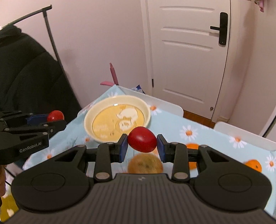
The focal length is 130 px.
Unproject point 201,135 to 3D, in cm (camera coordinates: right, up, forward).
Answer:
(17.4, -6.8, 33.5)

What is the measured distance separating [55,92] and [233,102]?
141.1 cm

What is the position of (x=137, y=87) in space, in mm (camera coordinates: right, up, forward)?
(-5, 268, 1438)

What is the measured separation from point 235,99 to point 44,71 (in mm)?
1464

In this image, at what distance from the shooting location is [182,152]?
3.26 inches

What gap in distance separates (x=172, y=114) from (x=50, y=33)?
60.4cm

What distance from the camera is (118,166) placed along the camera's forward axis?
0.30 metres

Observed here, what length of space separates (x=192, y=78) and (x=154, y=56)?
0.45 metres

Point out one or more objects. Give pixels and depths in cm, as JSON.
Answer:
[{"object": "brown apple", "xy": [146, 164], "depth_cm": 23.6}, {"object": "plate", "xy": [89, 117], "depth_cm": 40.7}]

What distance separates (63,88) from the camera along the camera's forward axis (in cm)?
63.3

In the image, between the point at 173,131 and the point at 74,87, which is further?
the point at 74,87

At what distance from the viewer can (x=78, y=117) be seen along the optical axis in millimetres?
407

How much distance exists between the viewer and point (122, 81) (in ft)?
4.01

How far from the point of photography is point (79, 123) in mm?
410

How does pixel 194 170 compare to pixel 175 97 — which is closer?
pixel 194 170

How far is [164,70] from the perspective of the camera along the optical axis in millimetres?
1347

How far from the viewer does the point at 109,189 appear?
0.162 feet

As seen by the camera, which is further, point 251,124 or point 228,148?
point 251,124
